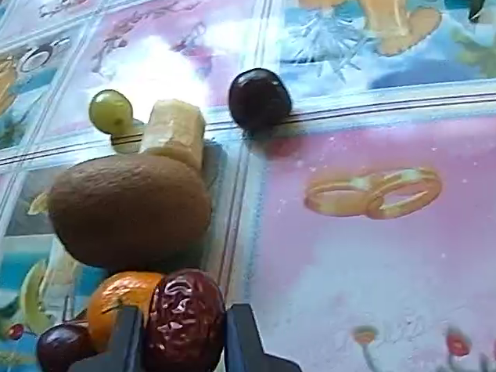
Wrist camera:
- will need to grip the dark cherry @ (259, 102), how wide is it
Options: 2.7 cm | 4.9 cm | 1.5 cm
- 2.7 cm
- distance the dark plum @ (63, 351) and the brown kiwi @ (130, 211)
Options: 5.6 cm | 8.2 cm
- 5.6 cm
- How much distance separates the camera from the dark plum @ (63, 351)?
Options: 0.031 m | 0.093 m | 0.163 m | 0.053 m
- 0.163 m
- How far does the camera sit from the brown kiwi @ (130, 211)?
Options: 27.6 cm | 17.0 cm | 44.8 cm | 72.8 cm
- 17.0 cm
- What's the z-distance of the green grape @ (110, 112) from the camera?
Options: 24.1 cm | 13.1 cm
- 24.1 cm
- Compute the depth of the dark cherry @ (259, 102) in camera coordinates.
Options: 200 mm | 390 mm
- 200 mm
